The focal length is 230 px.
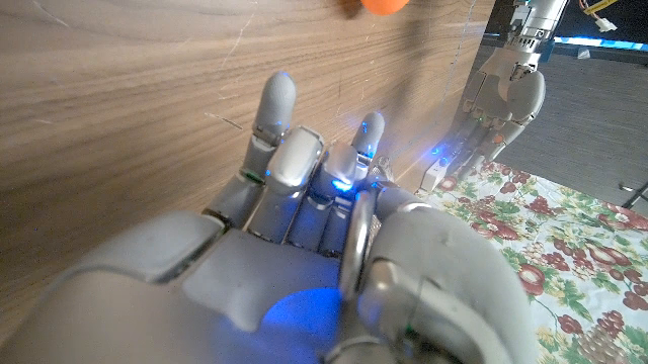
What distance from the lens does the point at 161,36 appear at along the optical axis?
0.502 ft

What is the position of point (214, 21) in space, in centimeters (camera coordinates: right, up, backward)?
(-8.6, 11.8, -17.1)

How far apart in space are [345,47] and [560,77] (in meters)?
1.805

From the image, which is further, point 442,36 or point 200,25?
point 442,36

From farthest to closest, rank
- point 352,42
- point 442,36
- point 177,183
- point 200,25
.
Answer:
point 442,36, point 352,42, point 177,183, point 200,25

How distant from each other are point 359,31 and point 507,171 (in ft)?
3.069

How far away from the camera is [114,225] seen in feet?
0.578

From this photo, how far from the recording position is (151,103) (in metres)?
0.163

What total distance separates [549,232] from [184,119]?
969mm

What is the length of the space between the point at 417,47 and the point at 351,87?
203mm

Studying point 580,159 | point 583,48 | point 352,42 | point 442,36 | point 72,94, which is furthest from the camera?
point 580,159

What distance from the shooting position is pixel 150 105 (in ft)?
0.535

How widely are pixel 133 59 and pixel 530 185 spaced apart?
45.25 inches

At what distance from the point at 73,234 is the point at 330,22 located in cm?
28.8

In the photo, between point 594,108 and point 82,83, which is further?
point 594,108

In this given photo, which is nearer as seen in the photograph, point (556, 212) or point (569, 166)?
point (556, 212)

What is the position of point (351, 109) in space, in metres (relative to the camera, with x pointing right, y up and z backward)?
(0.037, 0.114, -0.347)

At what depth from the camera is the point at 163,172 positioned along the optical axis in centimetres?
18.7

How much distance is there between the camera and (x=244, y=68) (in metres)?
0.203

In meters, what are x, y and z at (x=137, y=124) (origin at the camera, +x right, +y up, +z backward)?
(-0.137, 0.043, -0.162)

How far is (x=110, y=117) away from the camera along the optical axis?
0.492 feet

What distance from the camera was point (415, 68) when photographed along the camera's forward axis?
1.491 ft

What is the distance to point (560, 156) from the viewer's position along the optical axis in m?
1.475
